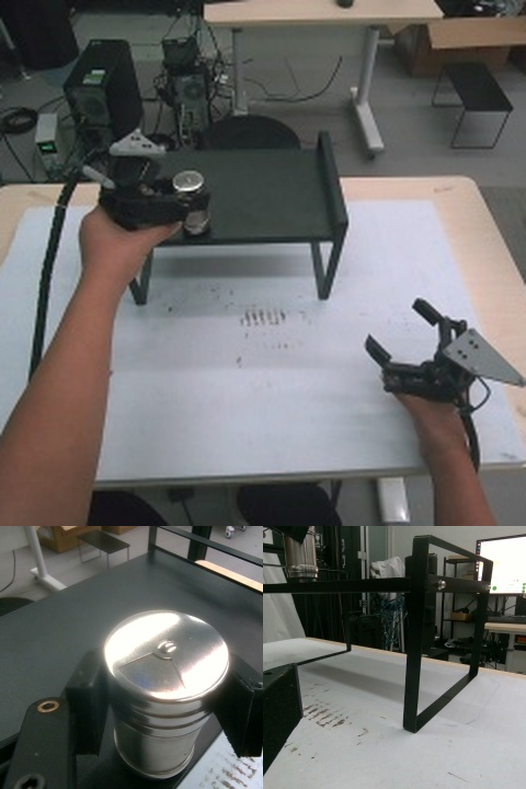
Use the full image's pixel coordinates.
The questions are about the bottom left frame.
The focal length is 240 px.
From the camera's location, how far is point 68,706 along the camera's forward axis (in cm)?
7.1

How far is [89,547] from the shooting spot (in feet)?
6.997

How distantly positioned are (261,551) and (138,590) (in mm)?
2353

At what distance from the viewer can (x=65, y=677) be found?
17.3 cm

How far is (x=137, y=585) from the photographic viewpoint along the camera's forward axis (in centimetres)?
25.5

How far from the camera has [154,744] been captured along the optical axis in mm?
74

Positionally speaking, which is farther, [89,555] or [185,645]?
[89,555]

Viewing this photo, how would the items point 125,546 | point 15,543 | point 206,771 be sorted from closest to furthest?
point 206,771 < point 15,543 < point 125,546

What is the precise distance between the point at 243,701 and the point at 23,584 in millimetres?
1958

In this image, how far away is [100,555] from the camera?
203.8 cm

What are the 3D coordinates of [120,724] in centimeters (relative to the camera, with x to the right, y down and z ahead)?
(-0.3, 2.2, 7.8)

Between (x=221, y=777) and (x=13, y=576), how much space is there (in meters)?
2.000

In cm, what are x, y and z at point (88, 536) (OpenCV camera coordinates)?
(-32.0, -89.7, 176.2)

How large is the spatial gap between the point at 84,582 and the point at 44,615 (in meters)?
0.064

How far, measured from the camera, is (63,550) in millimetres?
2026

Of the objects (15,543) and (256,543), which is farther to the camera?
(256,543)

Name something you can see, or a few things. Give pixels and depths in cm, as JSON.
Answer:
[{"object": "flat lid", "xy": [166, 690], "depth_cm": 5.6}]

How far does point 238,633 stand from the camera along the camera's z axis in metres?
0.206
